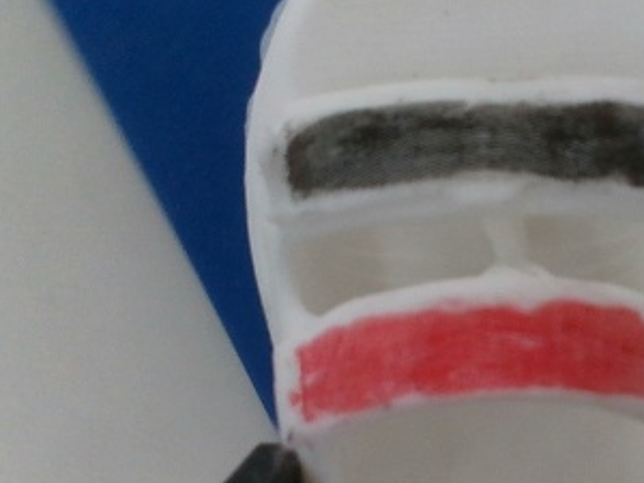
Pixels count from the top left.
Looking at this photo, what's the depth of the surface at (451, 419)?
4 inches, roughly.
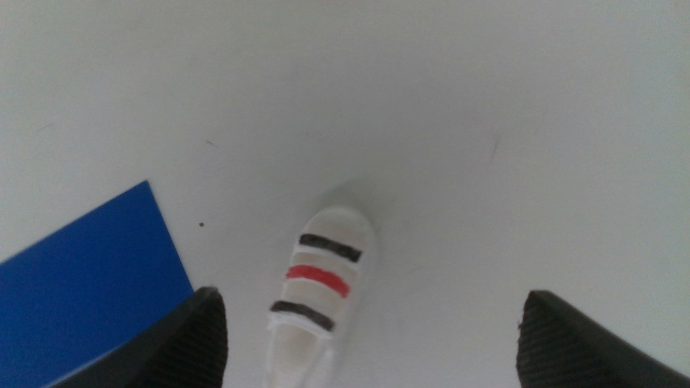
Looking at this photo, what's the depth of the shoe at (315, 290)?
11 inches, roughly.
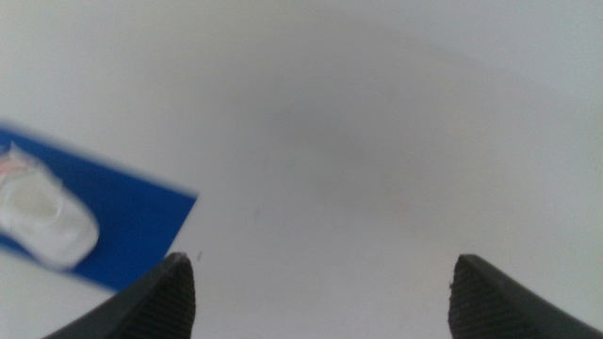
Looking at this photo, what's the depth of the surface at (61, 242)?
13 inches, roughly.
